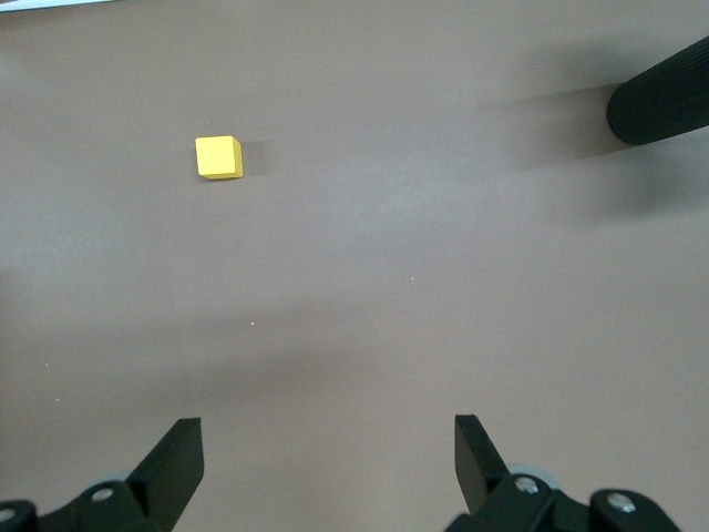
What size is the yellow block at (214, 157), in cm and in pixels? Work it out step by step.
Real span ≈ 5.6 cm
Edge pixels: (198, 159), (241, 156)
Span in pixels = √((241 - 198)² + (159 - 156)²) = 43 px
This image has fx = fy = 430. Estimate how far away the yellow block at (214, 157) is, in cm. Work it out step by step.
Depth = focal length × real span / span in pixels = 430 × 5.6 / 43 = 56.0 cm
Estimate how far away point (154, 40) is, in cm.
60.2
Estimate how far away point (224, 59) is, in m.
0.606
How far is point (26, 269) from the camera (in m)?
0.621
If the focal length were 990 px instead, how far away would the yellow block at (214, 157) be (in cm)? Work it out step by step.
Depth = focal length × real span / span in pixels = 990 × 5.6 / 43 = 128.9 cm
